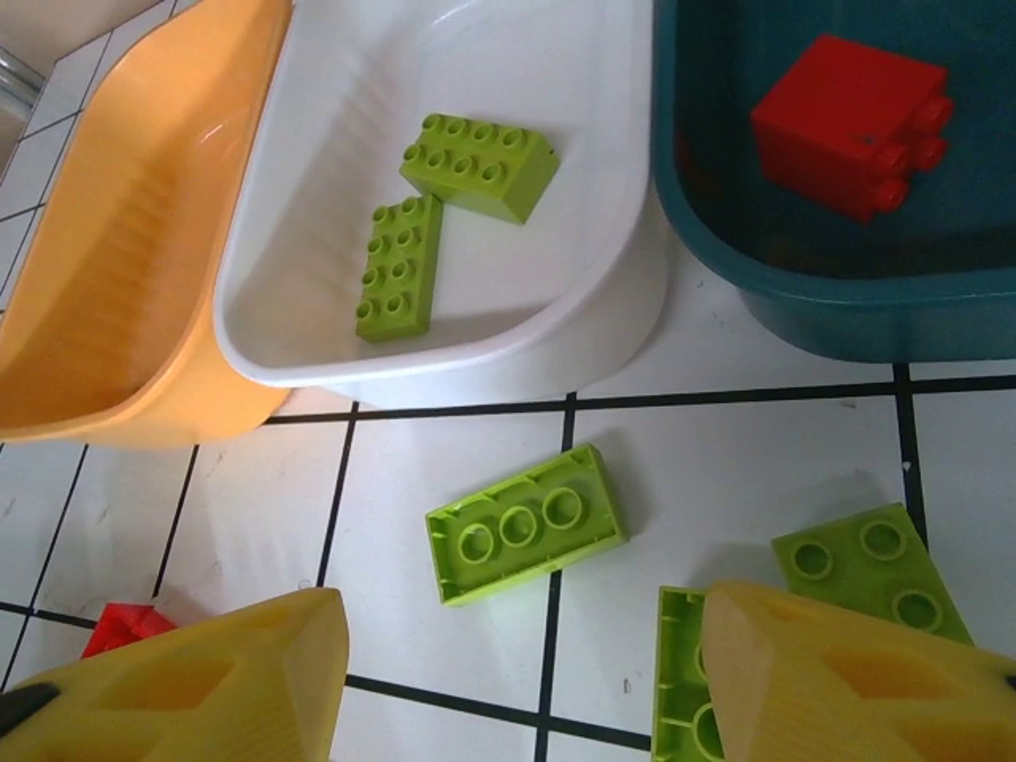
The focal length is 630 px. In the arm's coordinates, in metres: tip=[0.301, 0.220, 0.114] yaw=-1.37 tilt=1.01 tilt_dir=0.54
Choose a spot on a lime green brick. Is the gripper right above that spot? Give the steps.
Lime green brick: at (484, 167)
Going straight down, the gripper lands at: (670, 648)
Error right in the picture ~ -0.048 m
Error up in the picture ~ 0.176 m
Picture right, in the arm's axes = (cos(yaw), sin(yaw)) = (cos(-1.37), sin(-1.37)) = (0.199, -0.980)
Picture up, in the arm's axes = (-sin(yaw), cos(yaw)) = (0.980, 0.199)
Move = error right * picture right + error up * picture up = -0.048 * (0.199, -0.980) + 0.176 * (0.980, 0.199) = (0.163, 0.082) m
Goal = tip + move = (0.301, 0.220) + (0.163, 0.082) = (0.464, 0.302) m
Distance to move = sqrt(0.163**2 + 0.082**2) = 0.182 m
Lined up (within 0.02 m)? 0.182 >= 0.02, so no
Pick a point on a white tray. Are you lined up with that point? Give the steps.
White tray: at (548, 80)
Going straight down, the gripper lands at: (670, 648)
Error right in the picture ~ -0.026 m
Error up in the picture ~ 0.236 m
Picture right, in the arm's axes = (cos(yaw), sin(yaw)) = (cos(-1.37), sin(-1.37)) = (0.199, -0.980)
Picture up, in the arm's axes = (-sin(yaw), cos(yaw)) = (0.980, 0.199)
Move = error right * picture right + error up * picture up = -0.026 * (0.199, -0.980) + 0.236 * (0.980, 0.199) = (0.226, 0.072) m
Goal = tip + move = (0.301, 0.220) + (0.226, 0.072) = (0.527, 0.292) m
Distance to move = sqrt(0.226**2 + 0.072**2) = 0.237 m
Lined up (within 0.02 m)? 0.237 >= 0.02, so no
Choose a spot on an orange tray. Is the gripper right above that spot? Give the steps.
Orange tray: at (111, 357)
Going straight down, the gripper lands at: (670, 648)
Error right in the picture ~ -0.293 m
Error up in the picture ~ 0.162 m
Picture right, in the arm's axes = (cos(yaw), sin(yaw)) = (cos(-1.37), sin(-1.37)) = (0.199, -0.980)
Picture up, in the arm's axes = (-sin(yaw), cos(yaw)) = (0.980, 0.199)
Move = error right * picture right + error up * picture up = -0.293 * (0.199, -0.980) + 0.162 * (0.980, 0.199) = (0.100, 0.319) m
Goal = tip + move = (0.301, 0.220) + (0.100, 0.319) = (0.401, 0.539) m
Distance to move = sqrt(0.100**2 + 0.319**2) = 0.334 m
Lined up (within 0.02 m)? 0.334 >= 0.02, so no
